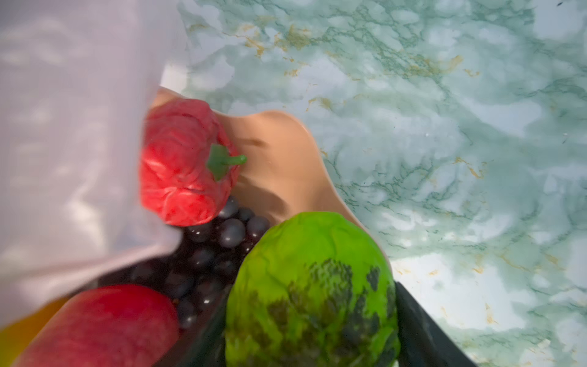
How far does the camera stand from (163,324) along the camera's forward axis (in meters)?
0.101

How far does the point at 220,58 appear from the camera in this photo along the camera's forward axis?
0.189m

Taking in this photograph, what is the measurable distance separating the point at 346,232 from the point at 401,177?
128 millimetres

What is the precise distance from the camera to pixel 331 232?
7.5cm

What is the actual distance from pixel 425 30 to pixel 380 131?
0.090m

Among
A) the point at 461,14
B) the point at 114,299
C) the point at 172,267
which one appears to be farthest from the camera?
the point at 461,14

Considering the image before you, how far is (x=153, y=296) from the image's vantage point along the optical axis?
0.106m

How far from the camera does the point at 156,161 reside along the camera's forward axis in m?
0.093

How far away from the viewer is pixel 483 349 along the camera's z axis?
7.17 inches

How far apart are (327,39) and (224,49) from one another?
0.094 metres

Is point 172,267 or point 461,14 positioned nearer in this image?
point 172,267

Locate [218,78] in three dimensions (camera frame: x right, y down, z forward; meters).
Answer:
(-0.085, -0.087, 0.189)

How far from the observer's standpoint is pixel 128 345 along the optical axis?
0.289 feet

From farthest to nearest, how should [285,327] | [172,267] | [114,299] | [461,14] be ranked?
1. [461,14]
2. [172,267]
3. [114,299]
4. [285,327]

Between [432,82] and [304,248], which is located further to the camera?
[432,82]

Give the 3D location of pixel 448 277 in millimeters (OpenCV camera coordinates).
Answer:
(123, 82, 182)

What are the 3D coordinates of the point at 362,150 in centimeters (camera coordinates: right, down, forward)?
(4.8, -2.4, 18.4)

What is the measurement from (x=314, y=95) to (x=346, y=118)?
35 mm

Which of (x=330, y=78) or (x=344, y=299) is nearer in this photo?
(x=344, y=299)

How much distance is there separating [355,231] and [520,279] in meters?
0.205

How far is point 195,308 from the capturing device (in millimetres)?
126

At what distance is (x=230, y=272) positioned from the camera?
0.441 ft

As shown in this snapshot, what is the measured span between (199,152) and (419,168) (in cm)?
17.2
